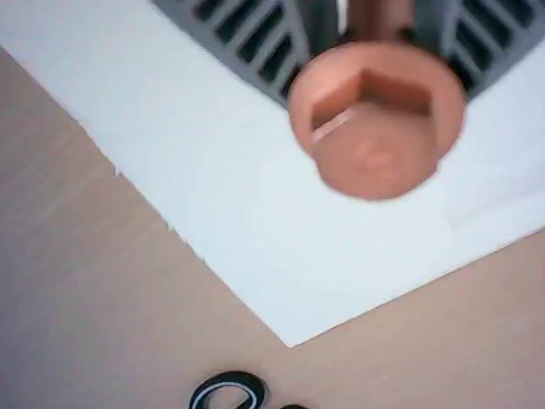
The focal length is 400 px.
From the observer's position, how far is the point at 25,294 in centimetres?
26.9

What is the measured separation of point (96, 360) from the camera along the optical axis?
0.277 m

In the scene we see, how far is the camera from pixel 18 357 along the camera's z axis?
27.4cm

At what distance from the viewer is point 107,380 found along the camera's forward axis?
0.278m

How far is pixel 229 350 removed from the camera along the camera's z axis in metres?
0.271

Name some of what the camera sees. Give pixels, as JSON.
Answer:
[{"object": "copper bolt", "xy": [375, 119]}]

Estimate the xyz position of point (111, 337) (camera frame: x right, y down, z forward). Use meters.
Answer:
(-0.112, 0.092, 0.276)

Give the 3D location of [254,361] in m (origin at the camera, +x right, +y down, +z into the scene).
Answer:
(-0.013, 0.107, 0.273)

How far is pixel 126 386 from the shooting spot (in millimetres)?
279

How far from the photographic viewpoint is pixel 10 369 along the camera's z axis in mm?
274

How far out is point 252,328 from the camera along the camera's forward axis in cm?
26.7
